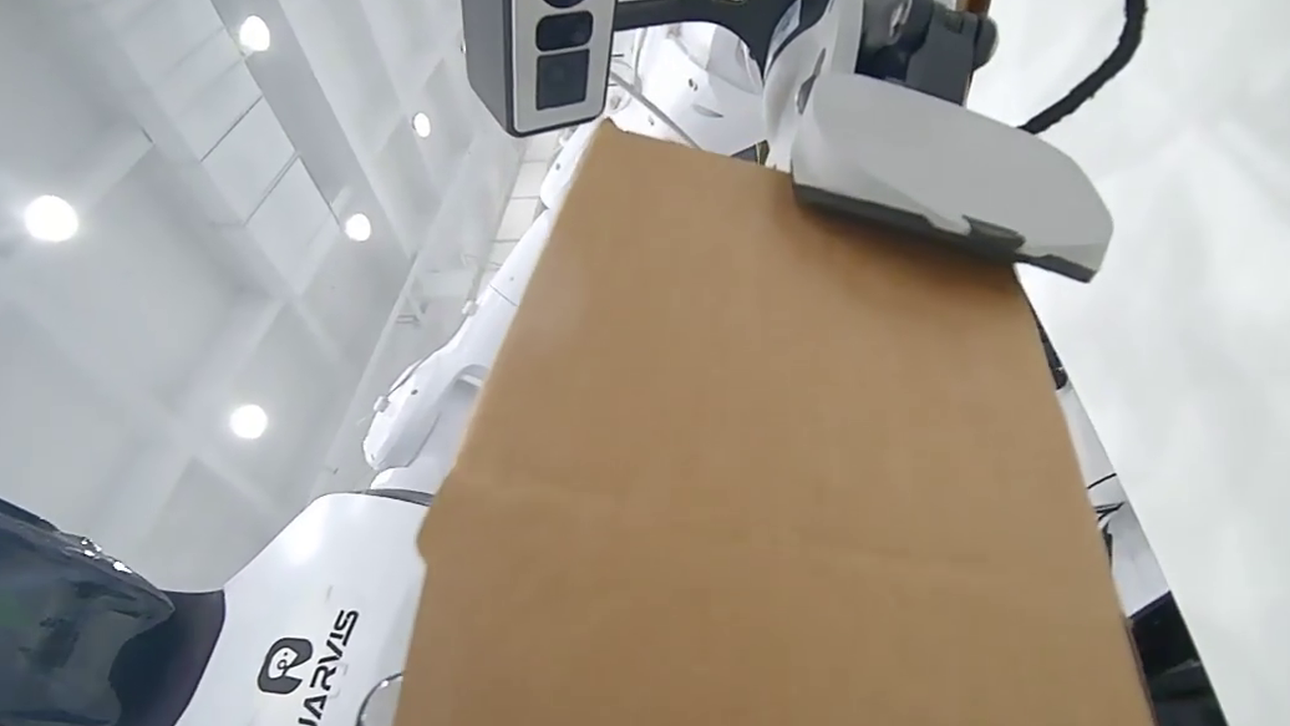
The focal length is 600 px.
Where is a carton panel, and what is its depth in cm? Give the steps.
Pixel: (778, 542)
Edges: (423, 526), (1134, 652)
Apparent span = √((1134 − 423)² + (652 − 526)²) = 722 px
True span ≈ 7.8 cm
Depth = focal length × true span / apparent span = 600 × 7.8 / 722 = 6.5 cm
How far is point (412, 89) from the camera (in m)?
5.041
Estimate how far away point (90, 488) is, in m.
2.914
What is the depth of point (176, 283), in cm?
341.1
